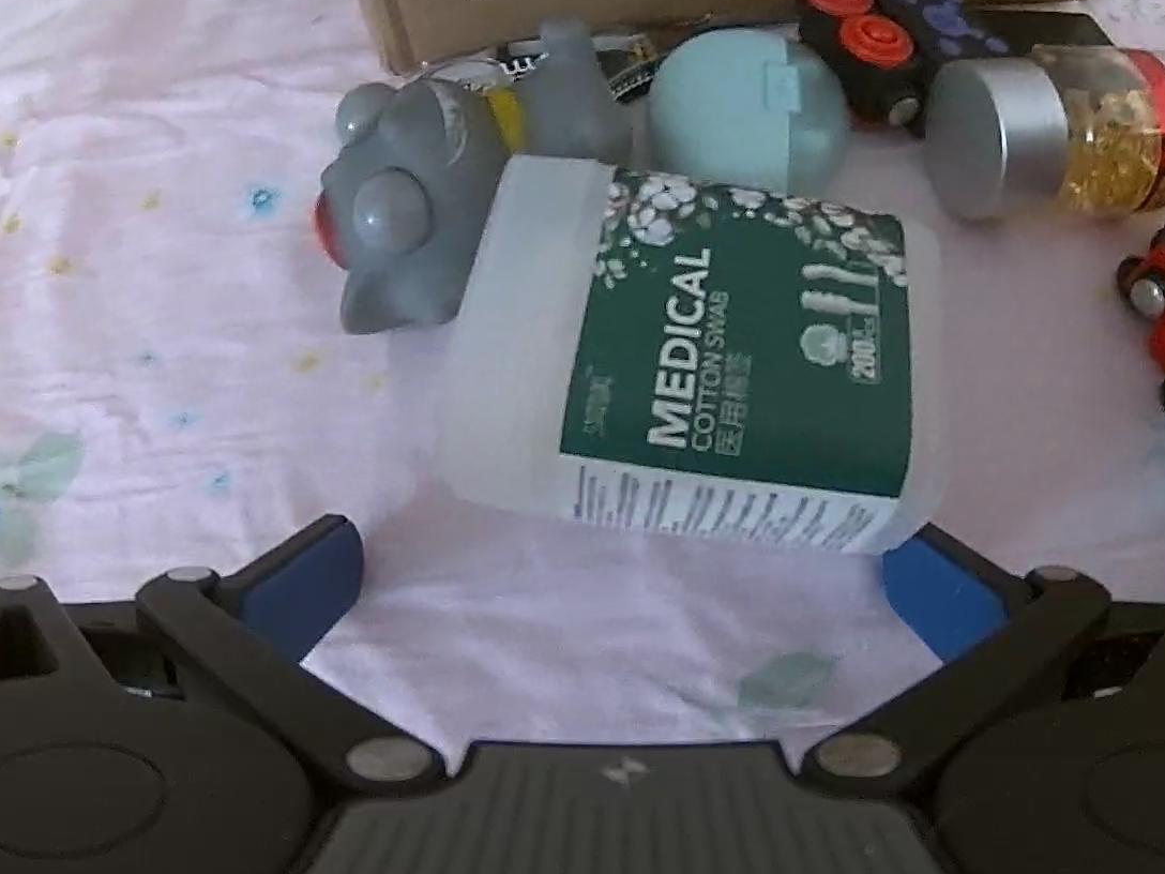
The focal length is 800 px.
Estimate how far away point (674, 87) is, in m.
0.189
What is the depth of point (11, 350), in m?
0.170
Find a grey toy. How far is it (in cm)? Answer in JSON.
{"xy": [409, 187], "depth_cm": 15.0}
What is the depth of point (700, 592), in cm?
14.5
